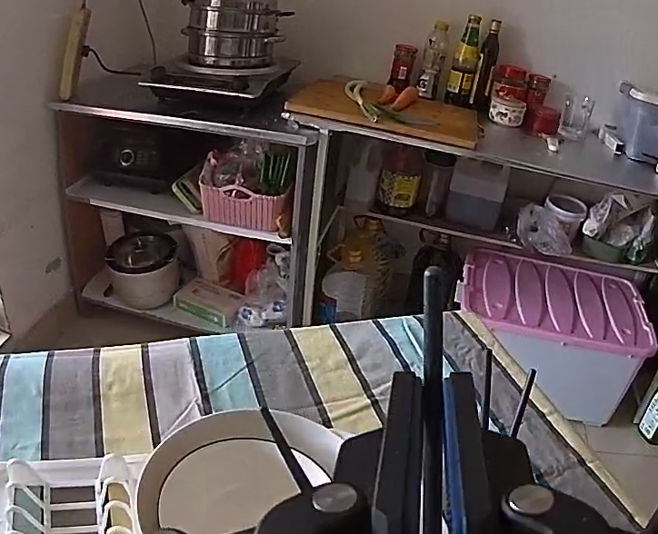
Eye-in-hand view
1. Of point [457, 267] and point [509, 157], which is a longer way from the camera? Reply in plain English.
Comparing point [457, 267] with point [509, 157], the object at greater depth is point [457, 267].
2. Quick one: point [143, 203] or point [321, 444], which is farther out from the camera? Reply in plain English.
Of point [321, 444] and point [143, 203], the camera is farther from point [143, 203].
3. What is the distance between the camera and point [255, 81]? A rough figure will do. Reply in plain English.
The camera is separated from point [255, 81] by 4 ft.
4. I'd like the distance from the camera to point [605, 293]. A rough figure will do. Reply in plain English.
The range from the camera to point [605, 293] is 5 ft.
5. Find the real distance, not the image one, between point [509, 157] and point [262, 15]. A rough figure will do. Reply in plain English.
Going straight from point [509, 157] to point [262, 15] covers 2 ft.
